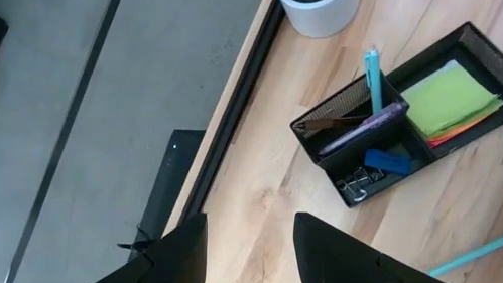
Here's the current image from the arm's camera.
**Am I to the right of the blue eraser at pixel column 390, row 161, meaning I should slide left?
Options: Yes | No**
No

**Is the teal pen at pixel column 372, row 79 found on the right side of the jaws from the camera's view?
Options: Yes | No**
Yes

**how much further does the gripper need to advance to be level with the teal pen at pixel column 372, row 79
Options: 0.234 meters | 1.567 meters | 0.441 meters | 0.831 meters**
0.234 meters

**how far forward along the gripper's axis is the blue eraser at pixel column 390, row 161 relative to the finger tips
Options: 1.435 meters | 0.816 meters | 0.464 meters | 0.264 meters**
0.264 meters

